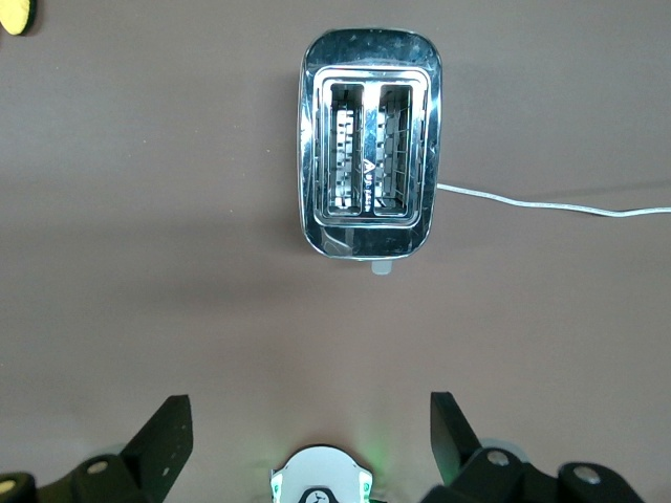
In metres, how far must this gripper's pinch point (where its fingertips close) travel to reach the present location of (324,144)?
0.33

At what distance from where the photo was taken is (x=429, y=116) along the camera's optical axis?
1.440 feet

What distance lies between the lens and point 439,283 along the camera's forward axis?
2.185ft

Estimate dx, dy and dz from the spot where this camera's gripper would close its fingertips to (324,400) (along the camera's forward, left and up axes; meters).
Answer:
(0.556, 0.013, -0.203)

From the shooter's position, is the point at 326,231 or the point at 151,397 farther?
the point at 151,397

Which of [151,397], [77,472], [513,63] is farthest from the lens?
[151,397]

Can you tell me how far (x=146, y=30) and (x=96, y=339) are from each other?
49.9 centimetres

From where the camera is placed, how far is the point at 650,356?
69.8cm

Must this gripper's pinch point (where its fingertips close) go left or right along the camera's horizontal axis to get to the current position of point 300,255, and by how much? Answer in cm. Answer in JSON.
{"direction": "left", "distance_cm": 4.9}

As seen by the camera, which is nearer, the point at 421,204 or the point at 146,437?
the point at 146,437

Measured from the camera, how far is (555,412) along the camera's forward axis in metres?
0.73

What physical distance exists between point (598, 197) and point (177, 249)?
671mm

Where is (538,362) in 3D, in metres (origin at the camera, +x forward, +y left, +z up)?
(0.701, -0.349, -0.190)

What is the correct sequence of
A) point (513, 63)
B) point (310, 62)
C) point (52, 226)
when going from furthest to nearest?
1. point (52, 226)
2. point (513, 63)
3. point (310, 62)

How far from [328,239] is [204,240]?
0.27 meters

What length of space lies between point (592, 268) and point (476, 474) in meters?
0.68

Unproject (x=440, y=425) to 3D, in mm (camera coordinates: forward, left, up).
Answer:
(133, -34, -57)

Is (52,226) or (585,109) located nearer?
(585,109)

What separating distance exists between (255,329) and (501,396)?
450mm

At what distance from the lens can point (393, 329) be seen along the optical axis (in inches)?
27.02

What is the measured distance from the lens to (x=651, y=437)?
0.74 m

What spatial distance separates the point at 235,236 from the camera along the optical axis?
0.65 metres

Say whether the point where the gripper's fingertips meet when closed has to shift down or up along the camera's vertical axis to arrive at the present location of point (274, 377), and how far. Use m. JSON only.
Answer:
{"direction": "down", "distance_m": 0.158}

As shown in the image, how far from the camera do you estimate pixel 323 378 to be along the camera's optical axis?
70.9 centimetres

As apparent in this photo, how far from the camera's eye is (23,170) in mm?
614

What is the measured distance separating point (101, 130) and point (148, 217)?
0.470ft

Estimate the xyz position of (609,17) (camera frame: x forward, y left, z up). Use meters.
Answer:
(0.569, -0.384, 0.334)
